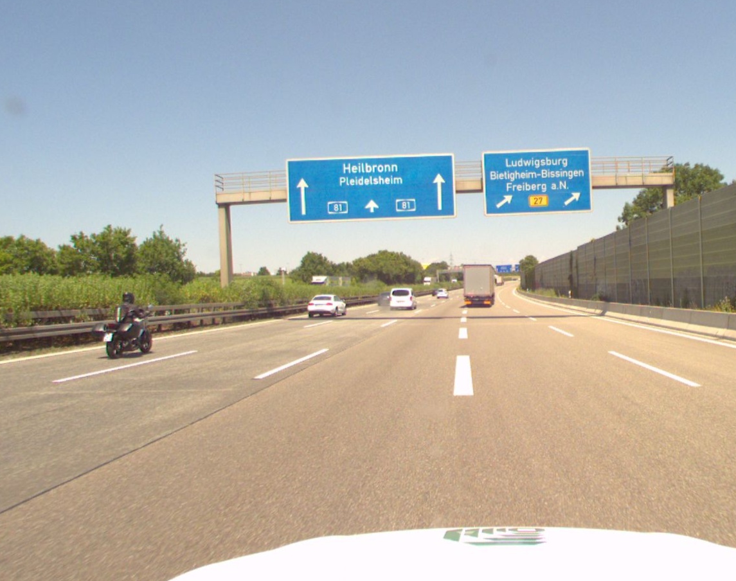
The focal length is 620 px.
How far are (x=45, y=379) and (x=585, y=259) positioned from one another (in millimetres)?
48136

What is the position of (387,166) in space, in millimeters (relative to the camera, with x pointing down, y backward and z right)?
(-6745, -34637, 1387)

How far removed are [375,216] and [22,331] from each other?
63.4 ft

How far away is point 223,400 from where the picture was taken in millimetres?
9645

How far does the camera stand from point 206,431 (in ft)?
24.8

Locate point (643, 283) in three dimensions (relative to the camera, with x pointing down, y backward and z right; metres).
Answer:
(-0.40, -34.45, 16.43)

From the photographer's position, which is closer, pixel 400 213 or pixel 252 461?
pixel 252 461

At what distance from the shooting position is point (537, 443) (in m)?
6.03

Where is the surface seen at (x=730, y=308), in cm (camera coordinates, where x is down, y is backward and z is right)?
(62, -1999, 1283)

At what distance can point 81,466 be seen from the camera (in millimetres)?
6133

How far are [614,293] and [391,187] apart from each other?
18.8 metres

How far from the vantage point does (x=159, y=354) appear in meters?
17.4

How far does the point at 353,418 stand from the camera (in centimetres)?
779

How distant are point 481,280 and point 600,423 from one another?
162 ft

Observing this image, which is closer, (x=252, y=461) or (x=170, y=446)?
(x=252, y=461)

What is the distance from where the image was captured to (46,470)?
6092 millimetres

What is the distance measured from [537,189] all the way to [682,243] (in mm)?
8566

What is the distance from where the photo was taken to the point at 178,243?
78.3 meters

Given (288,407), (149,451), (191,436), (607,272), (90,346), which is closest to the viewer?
(149,451)

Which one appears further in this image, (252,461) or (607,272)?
(607,272)

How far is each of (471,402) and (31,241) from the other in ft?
171

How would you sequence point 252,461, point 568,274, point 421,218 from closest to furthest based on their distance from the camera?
point 252,461 < point 421,218 < point 568,274

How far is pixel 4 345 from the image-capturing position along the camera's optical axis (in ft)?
63.7
